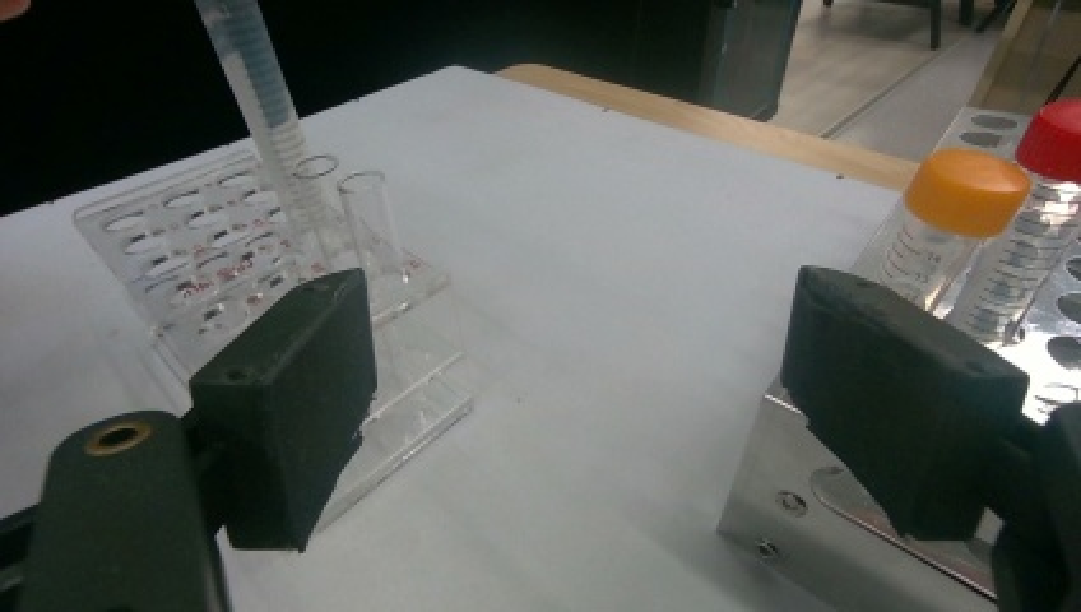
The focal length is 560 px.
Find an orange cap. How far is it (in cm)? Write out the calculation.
Position in the image: (967, 192)
Endpoints: (946, 231), (985, 154)
Apparent span = √((985 − 946)² + (231 − 154)²) = 86 px
Actual span ≈ 1.9 cm
Distance = focal length × actual span / apparent span = 560 × 1.9 / 86 = 12.4 cm
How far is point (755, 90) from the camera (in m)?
1.786
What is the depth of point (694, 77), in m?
1.438
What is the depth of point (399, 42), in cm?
98.4
